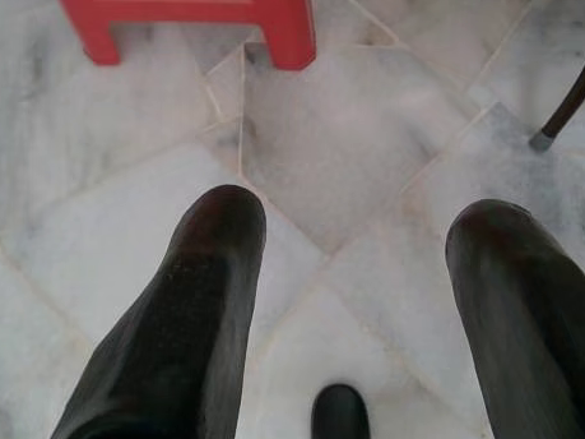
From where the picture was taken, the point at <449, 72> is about 740 mm away.
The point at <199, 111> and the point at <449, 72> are 368 mm apart.
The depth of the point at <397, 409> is 632 mm.
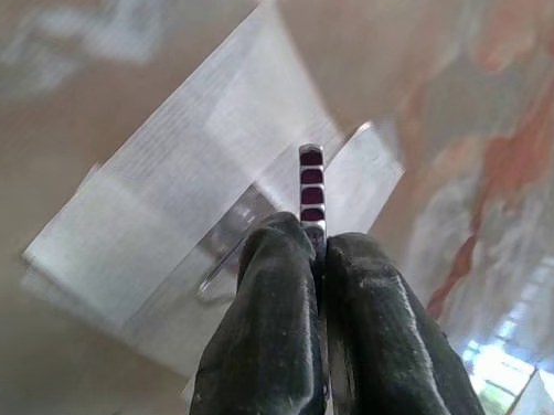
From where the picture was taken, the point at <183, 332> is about 129 mm away.
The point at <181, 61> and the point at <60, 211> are 45 mm apart.
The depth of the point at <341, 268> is 75 mm.
